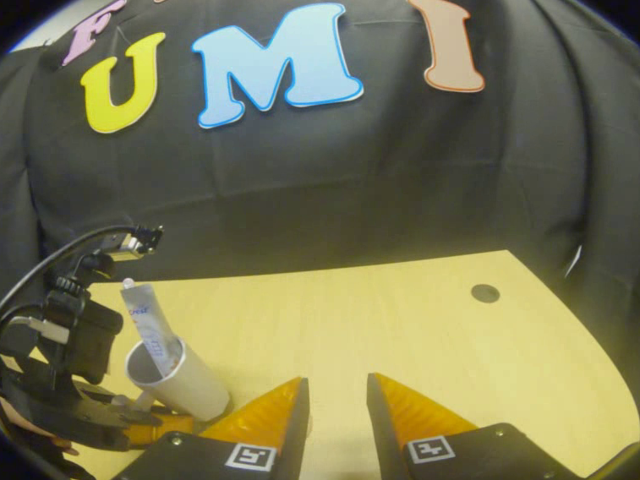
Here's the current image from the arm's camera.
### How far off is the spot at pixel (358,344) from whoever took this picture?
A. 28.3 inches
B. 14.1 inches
B. 14.1 inches

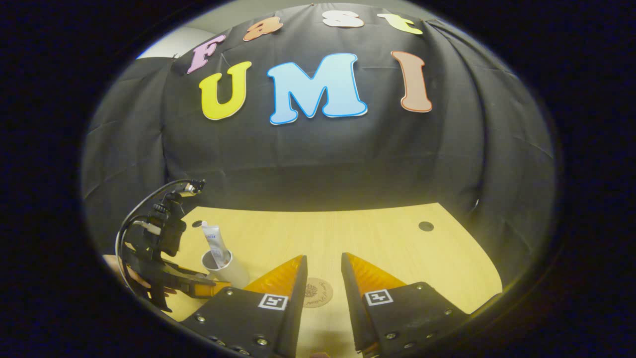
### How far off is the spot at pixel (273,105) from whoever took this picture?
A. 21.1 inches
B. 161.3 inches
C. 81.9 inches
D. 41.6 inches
A. 21.1 inches

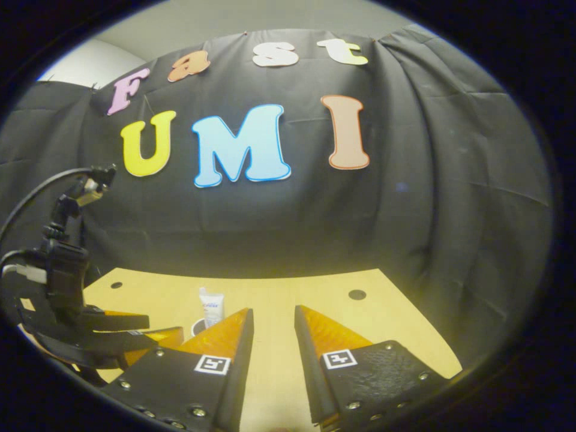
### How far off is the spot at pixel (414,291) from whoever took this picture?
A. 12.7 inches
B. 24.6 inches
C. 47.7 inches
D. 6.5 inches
B. 24.6 inches

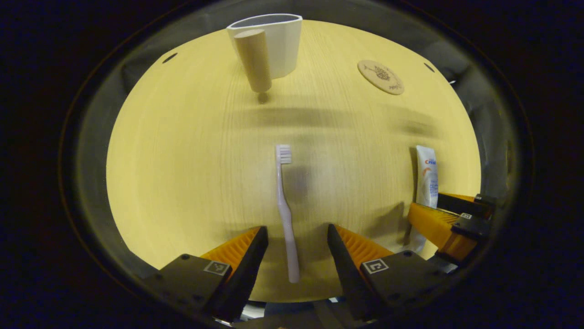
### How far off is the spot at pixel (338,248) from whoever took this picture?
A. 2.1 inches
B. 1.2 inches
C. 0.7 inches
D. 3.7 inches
D. 3.7 inches

